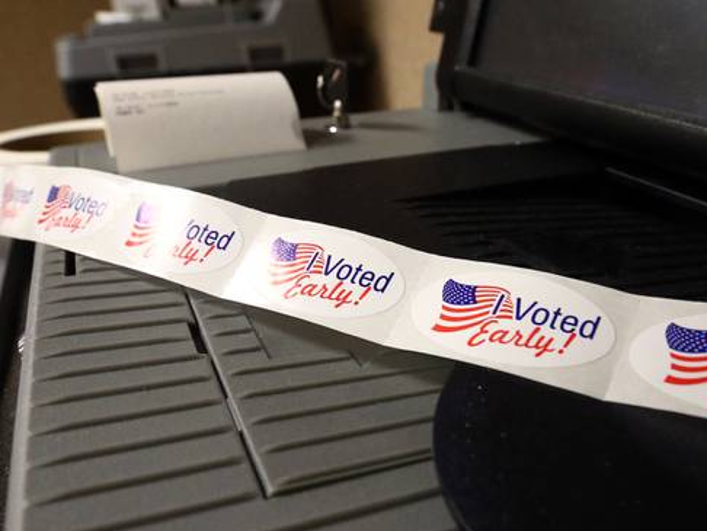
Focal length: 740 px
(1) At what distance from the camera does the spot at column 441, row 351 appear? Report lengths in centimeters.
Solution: That's 17.7 centimeters.
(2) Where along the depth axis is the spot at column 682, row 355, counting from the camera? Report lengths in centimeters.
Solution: About 16.5 centimeters.
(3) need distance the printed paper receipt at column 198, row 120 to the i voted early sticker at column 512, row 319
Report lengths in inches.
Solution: Roughly 6.6 inches.
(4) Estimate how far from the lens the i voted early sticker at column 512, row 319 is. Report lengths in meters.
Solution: The camera is 0.179 meters from the i voted early sticker at column 512, row 319.
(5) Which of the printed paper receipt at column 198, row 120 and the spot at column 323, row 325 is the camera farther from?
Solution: Looks like the printed paper receipt at column 198, row 120.
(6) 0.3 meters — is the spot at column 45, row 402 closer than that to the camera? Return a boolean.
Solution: True
